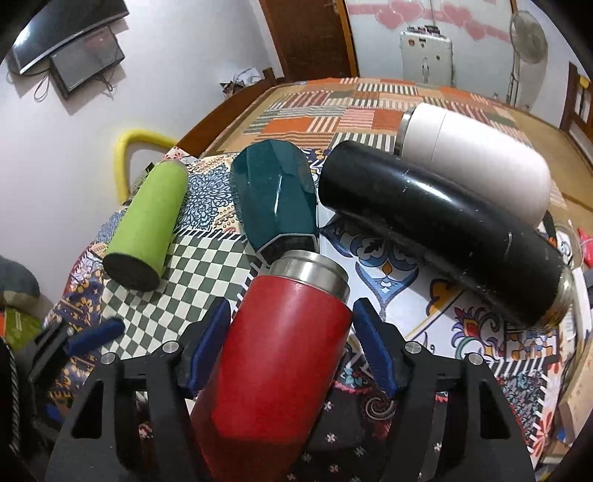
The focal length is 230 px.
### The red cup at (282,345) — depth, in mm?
About 89 mm from the camera.

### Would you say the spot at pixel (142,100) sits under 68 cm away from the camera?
no

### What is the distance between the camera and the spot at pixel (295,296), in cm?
Looks like 9.7 cm.

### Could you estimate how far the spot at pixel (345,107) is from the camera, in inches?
I'd estimate 29.2 in.

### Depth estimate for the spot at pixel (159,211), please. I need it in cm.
The depth is 21.8 cm.

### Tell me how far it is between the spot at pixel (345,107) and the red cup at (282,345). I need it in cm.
Roughly 89.2 cm in a straight line.

